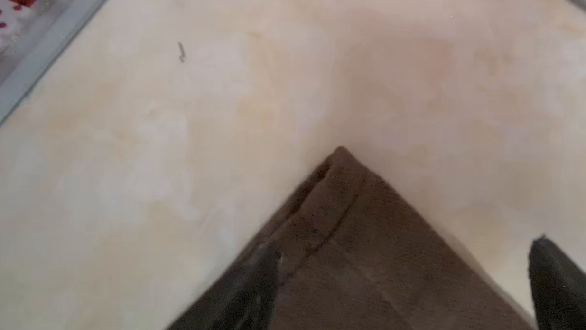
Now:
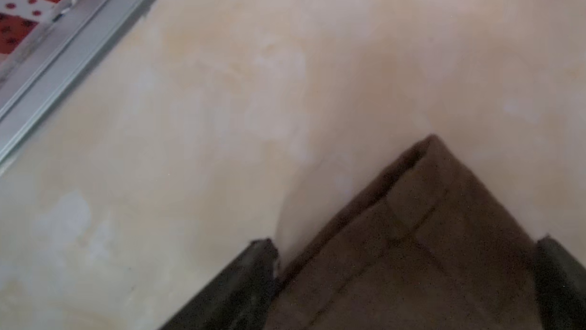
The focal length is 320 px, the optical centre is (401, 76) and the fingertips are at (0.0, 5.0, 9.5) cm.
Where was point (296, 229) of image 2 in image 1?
[183, 287]
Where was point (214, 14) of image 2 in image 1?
[97, 86]
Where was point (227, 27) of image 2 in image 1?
[110, 97]
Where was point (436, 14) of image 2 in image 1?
[307, 65]
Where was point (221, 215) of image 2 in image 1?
[108, 282]
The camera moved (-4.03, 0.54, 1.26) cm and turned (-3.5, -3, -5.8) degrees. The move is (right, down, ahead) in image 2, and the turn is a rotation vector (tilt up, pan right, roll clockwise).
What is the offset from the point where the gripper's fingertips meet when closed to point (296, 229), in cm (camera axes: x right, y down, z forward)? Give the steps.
Match in image 1: (183, 287)
Lens distortion: small
With the camera's turn undone = (183, 287) rotated by (3.5, 3, 5.8) degrees = (196, 233)
Shift in x = 196 − 296 = -100 px
Pixels from centre = 196 − 401 = -205 px
Depth = (focal length × move right − pixels from centre × move ahead) ÷ shift = (320 × (-4.03) − (-205) × 1.26) ÷ (-100) = (-1289.6 − (-258.3)) ÷ (-100) = -1031.3 ÷ (-100) = 10.3 cm
Right of the camera ≈ -3.4 cm
Down from the camera ≈ 4.6 cm
Offset = (right, down, depth) − fingertips = (-3.4, 4.6, 10.3) − (0.0, 5.0, 9.5) = (-3.4, -0.4, 0.8) cm
If I closed now, would that point be between the fingertips? maybe
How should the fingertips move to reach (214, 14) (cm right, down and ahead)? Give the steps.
Match in image 1: (97, 86)
Lens distortion: small
With the camera's turn undone = (97, 86) rotated by (3.5, 3, 5.8) degrees = (128, 38)
Shift in x = 128 − 214 = -86 px
Pixels from centre = 128 − 401 = -273 px
Depth = (focal length × move right − pixels from centre × move ahead) ÷ shift = (320 × (-4.03) − (-273) × 1.26) ÷ (-86) = (-1289.6 − (-343.98)) ÷ (-86) = -945.62 ÷ (-86) = 11.0 cm
Right of the camera = (x − centre x) × depth ÷ focal length = (214 − 401) × 11.0 ÷ 320 = -6.4 cm
Down from the camera = (y − centre y) × depth ÷ focal length = (14 − 76) × 11.0 ÷ 320 = -2.1 cm
Offset = (right, down, depth) − fingertips = (-6.4, -2.1, 11.0) − (0.0, 5.0, 9.5) = (-6.4, -7.1, 1.5) cm
If I closed now, would that point be between the fingertips? no
